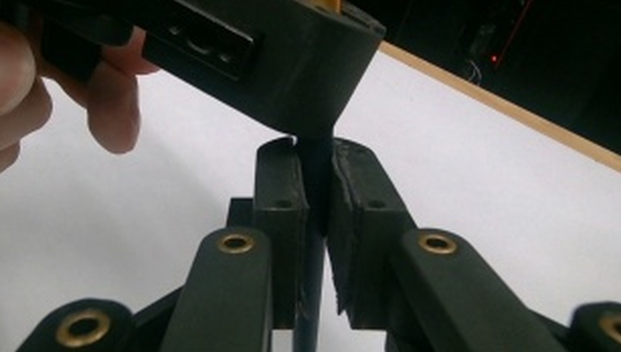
How far away from the viewer does pixel (288, 181) sit? Reply in plain English.
=> The camera depth at pixel (288, 181) is 85 mm.
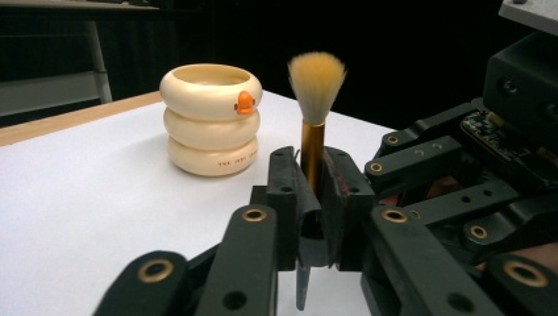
How far away from the viewer does the cup at (211, 119) sit? Reply in plain English.
=> The camera depth at the cup at (211, 119) is 268 mm.
